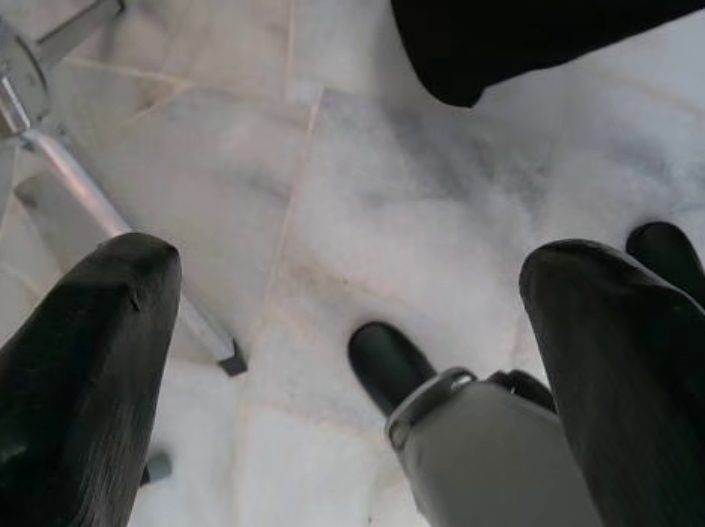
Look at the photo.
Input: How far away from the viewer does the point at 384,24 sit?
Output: ~26.6 in.
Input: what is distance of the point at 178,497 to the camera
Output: ~25.7 in.
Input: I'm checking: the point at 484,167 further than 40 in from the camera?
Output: No.
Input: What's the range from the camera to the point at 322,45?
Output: ~26.6 in.
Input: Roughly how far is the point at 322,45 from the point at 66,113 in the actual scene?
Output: ~11.9 in.
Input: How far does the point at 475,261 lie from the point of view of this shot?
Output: ~26.0 in.
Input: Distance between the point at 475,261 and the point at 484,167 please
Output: ~4.0 in.
